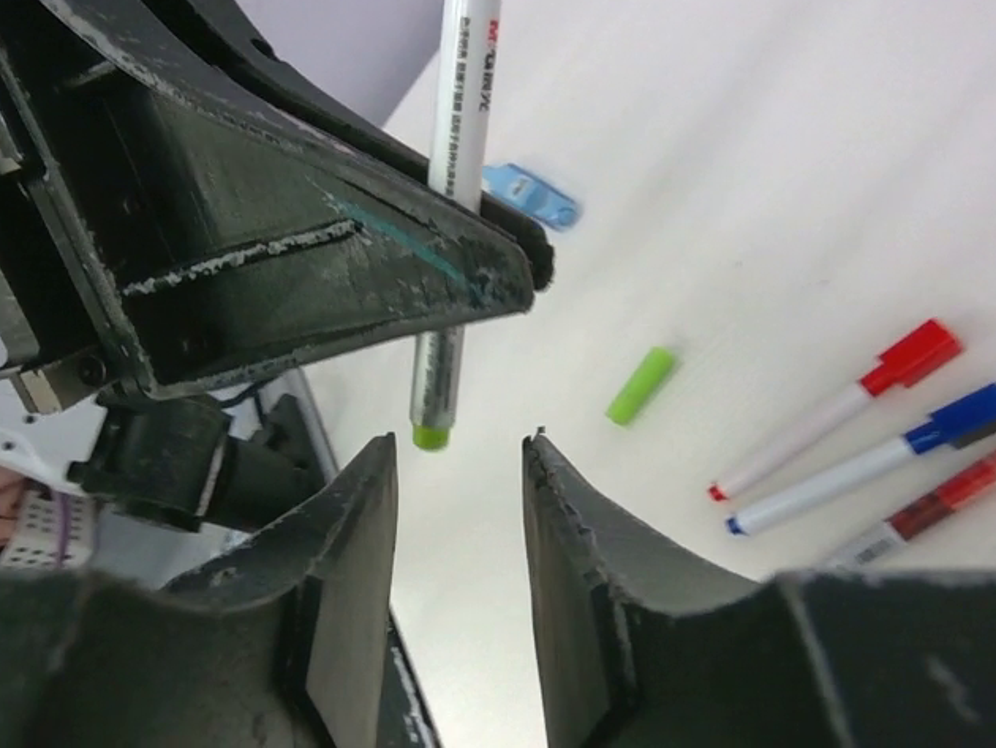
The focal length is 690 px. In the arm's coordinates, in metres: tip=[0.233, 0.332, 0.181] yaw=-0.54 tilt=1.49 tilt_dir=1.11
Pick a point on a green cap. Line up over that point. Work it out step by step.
Green cap: pixel (648, 377)
Where the gripper would land: (458, 447)
Offset right in the image ≈ -0.029 m, ignoring height (the point only appears right of the landing spot because of the viewpoint)
Offset up in the image ≈ 0.105 m
Image right, in the arm's axes = (cos(yaw), sin(yaw)) = (cos(-0.54), sin(-0.54)) = (0.858, -0.514)
Image up, in the arm's axes = (-sin(yaw), cos(yaw)) = (0.514, 0.858)
Move = offset right × image right + offset up × image up = -0.029 × (0.858, -0.514) + 0.105 × (0.514, 0.858) = (0.029, 0.105) m
Target = tip + move = (0.233, 0.332) + (0.029, 0.105) = (0.262, 0.437) m
Length of the move = √(0.029² + 0.105²) = 0.109 m
Lined up to begin with (within 0.02 m)? 0.109 ≥ 0.02, so no
